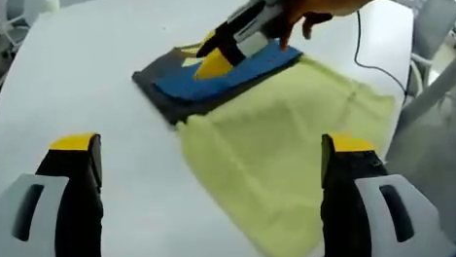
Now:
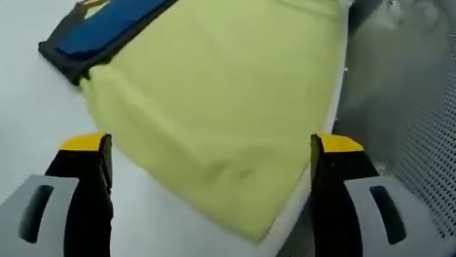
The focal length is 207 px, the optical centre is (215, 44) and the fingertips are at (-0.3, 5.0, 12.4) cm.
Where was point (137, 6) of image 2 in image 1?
[235, 72]
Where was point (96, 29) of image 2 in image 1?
[196, 82]
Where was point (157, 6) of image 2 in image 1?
[252, 78]
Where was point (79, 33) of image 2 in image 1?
[177, 78]
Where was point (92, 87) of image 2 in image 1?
[189, 133]
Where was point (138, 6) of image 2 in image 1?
[236, 73]
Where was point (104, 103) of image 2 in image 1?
[198, 150]
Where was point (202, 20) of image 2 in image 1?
[286, 100]
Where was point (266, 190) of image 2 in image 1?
[304, 237]
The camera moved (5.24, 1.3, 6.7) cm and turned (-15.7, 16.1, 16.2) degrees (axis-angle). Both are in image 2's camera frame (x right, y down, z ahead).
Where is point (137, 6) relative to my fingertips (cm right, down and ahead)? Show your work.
In image 1: (235, 72)
Lens distortion: too large to triangulate
Depth by eye ≈ 31.0 cm
Right of the camera ≈ -12.5 cm
Down from the camera ≈ -6.0 cm
Offset = (right, down, depth) - fingertips = (-12.5, -6.0, 31.0) - (-0.3, 5.0, 12.4) = (-12.2, -11.0, 18.6) cm
Between the fingers? no
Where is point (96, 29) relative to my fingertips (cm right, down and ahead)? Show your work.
In image 1: (196, 82)
Lens distortion: too large to triangulate
Depth by eye ≈ 27.0 cm
Right of the camera ≈ -17.7 cm
Down from the camera ≈ -2.1 cm
Offset = (right, down, depth) - fingertips = (-17.7, -2.1, 27.0) - (-0.3, 5.0, 12.4) = (-17.4, -7.1, 14.6) cm
Between the fingers? no
